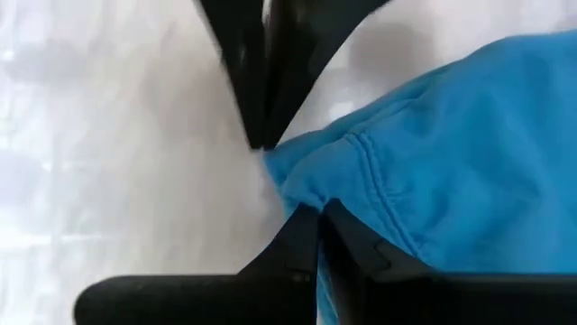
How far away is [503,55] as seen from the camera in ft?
0.435

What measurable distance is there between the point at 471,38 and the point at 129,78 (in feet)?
0.505

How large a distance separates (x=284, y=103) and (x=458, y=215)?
90 millimetres

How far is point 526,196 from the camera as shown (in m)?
0.125

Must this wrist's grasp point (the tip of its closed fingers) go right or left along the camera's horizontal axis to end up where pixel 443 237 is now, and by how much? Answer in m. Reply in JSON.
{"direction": "right", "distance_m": 0.053}

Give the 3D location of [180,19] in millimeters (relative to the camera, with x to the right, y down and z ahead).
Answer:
(-46, -62, 124)

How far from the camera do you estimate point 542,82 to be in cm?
13.2

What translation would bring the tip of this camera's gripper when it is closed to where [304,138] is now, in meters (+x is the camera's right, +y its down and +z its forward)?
(-0.004, -0.029, 0.011)

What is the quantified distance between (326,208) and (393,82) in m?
0.070

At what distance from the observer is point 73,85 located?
0.116m

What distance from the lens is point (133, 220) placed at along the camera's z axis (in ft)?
0.364

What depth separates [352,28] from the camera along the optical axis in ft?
0.239

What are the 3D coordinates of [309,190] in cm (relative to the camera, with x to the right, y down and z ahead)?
(0.8, 1.0, 10.9)

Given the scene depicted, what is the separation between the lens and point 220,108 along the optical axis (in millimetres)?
120

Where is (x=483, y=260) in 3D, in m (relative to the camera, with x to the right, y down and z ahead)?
(0.081, 0.040, 0.121)

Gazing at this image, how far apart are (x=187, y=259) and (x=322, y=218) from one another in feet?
0.185

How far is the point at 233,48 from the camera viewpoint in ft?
0.228

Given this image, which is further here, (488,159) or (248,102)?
(488,159)

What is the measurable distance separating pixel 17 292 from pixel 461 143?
0.601 ft

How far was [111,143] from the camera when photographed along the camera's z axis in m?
0.114

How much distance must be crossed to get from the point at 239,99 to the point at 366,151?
60 millimetres

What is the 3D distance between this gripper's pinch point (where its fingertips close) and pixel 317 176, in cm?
1.4

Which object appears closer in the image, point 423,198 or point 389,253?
point 389,253
